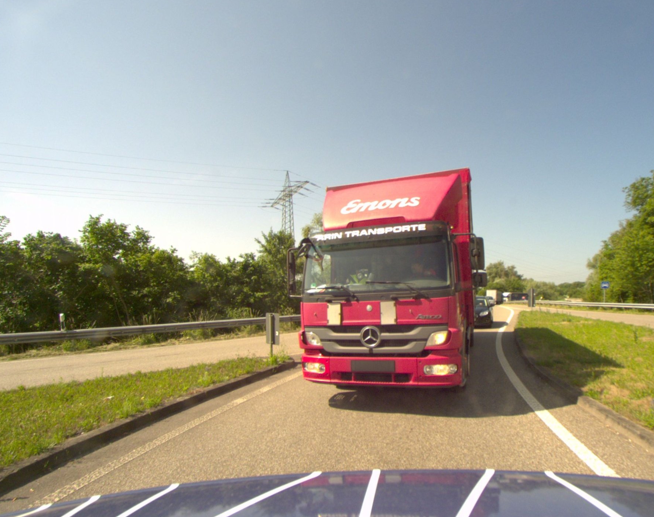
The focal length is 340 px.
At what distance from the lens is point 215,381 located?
258 inches

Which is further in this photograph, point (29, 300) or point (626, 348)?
point (29, 300)

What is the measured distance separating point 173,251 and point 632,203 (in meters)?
54.3

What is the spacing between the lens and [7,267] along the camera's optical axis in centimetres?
1643

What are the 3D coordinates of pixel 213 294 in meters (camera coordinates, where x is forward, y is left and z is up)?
(21.98, 6.73, -2.32)

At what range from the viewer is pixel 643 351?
6.60 meters

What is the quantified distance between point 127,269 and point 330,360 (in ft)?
58.0

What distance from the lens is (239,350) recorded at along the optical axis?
1171 cm

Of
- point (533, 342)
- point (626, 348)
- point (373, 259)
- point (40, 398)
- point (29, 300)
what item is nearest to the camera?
point (373, 259)

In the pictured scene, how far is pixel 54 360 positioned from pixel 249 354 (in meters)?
6.15

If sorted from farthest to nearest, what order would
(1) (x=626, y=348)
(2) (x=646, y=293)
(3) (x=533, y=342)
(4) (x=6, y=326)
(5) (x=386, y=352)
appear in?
(2) (x=646, y=293) → (4) (x=6, y=326) → (3) (x=533, y=342) → (1) (x=626, y=348) → (5) (x=386, y=352)

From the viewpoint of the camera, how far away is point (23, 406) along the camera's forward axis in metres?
5.97

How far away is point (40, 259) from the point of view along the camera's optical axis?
60.4 ft

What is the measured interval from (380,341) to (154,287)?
19838 mm

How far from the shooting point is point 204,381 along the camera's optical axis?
6.14m

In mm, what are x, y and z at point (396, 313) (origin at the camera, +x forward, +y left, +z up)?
(4024, -887, -674)

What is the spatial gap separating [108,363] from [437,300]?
10421 mm

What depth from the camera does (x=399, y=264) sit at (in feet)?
17.7

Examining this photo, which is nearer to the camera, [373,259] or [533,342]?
[373,259]

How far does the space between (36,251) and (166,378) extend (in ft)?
53.2

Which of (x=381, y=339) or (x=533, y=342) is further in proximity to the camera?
(x=533, y=342)

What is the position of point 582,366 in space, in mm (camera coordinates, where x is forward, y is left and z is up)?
(5839, -5137, -2119)

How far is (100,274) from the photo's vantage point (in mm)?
18216
